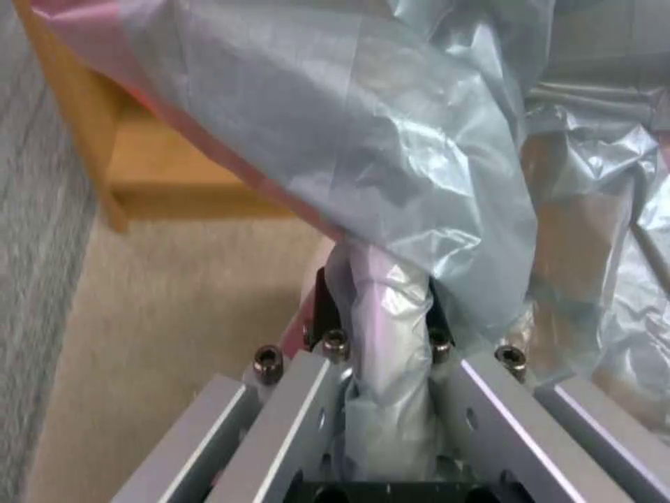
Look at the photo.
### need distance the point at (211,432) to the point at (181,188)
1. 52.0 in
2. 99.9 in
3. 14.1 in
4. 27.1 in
3. 14.1 in

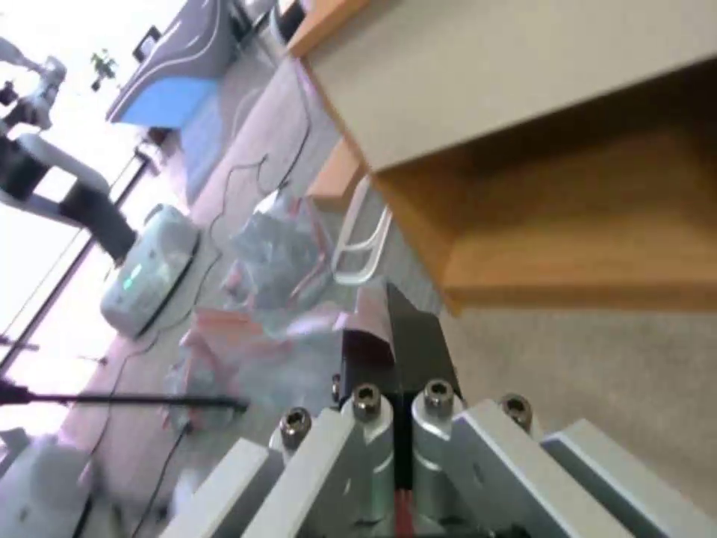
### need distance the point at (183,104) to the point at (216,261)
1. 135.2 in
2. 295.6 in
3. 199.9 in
1. 135.2 in

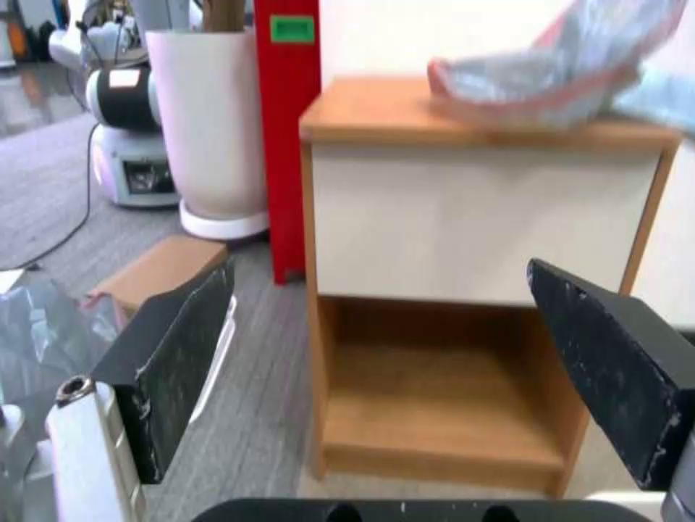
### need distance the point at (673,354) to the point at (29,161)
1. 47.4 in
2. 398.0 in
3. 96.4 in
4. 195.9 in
3. 96.4 in

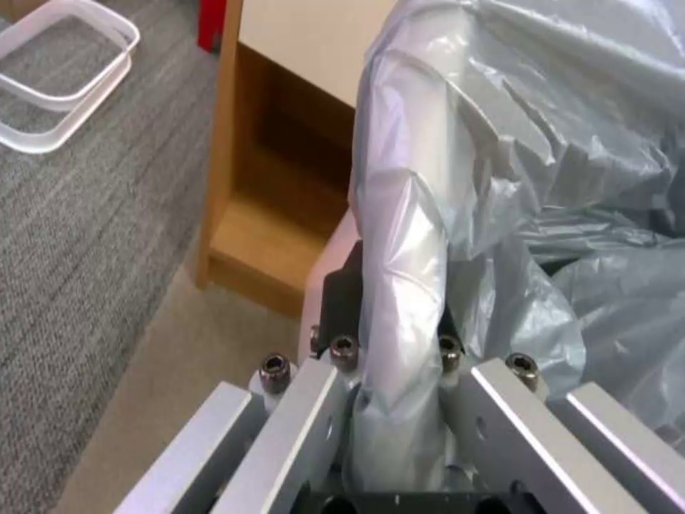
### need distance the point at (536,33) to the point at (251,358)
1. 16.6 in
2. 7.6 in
1. 16.6 in

